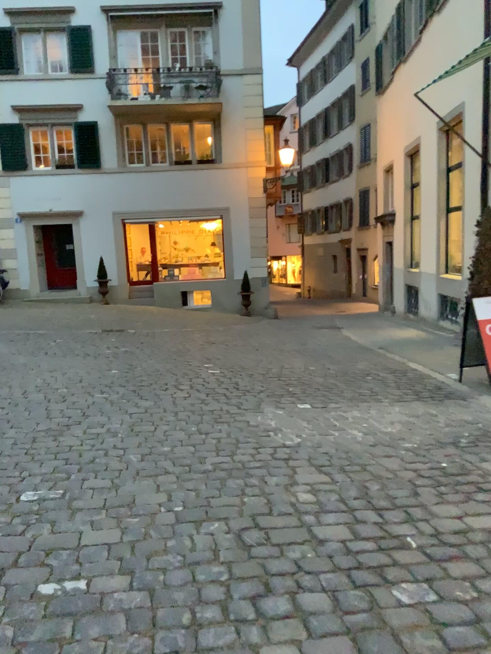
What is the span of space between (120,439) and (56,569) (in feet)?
5.54

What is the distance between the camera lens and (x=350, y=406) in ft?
16.3

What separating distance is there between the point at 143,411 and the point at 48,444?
39.8 inches

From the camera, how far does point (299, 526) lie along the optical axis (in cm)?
265

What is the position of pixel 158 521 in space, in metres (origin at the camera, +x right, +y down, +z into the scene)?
(-0.43, 1.01, 2.70)

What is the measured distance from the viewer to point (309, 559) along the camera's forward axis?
235cm

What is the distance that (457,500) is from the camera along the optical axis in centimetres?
299

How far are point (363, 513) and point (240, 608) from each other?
102 cm

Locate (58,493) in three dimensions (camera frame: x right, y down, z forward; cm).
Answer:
(-104, 97, 304)

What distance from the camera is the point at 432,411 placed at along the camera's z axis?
190 inches

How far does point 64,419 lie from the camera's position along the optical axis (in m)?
4.40

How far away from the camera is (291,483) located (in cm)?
319

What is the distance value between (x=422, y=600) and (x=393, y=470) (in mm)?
1387

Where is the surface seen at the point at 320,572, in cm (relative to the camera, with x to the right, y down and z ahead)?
(31, 105, 225)

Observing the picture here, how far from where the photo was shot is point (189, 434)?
13.4 feet

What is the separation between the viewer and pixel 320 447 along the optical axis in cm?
385

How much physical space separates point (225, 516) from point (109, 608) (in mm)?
844
